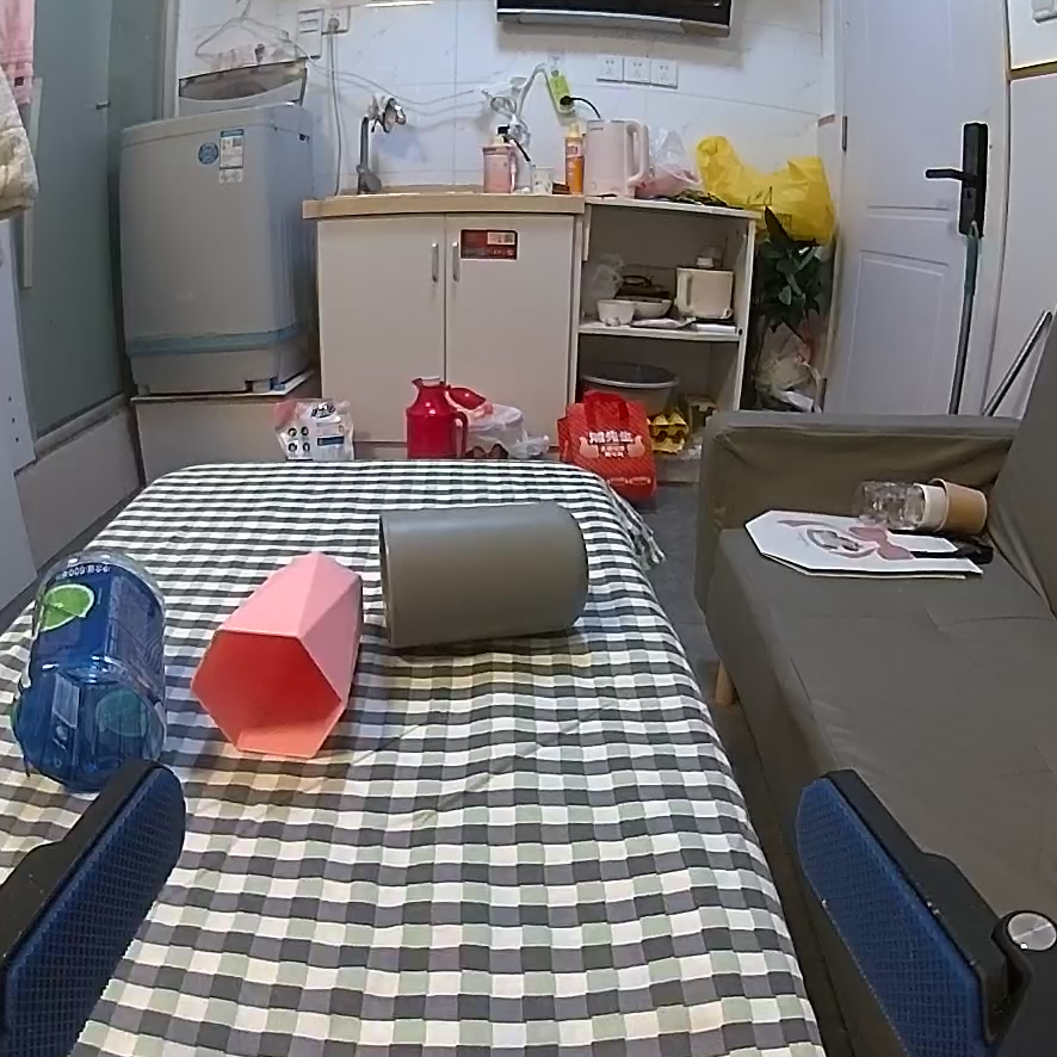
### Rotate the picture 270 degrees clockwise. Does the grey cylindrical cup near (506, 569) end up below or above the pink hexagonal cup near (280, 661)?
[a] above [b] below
a

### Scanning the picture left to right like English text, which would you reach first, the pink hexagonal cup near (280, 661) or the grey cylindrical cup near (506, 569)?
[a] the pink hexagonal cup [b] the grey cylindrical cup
a

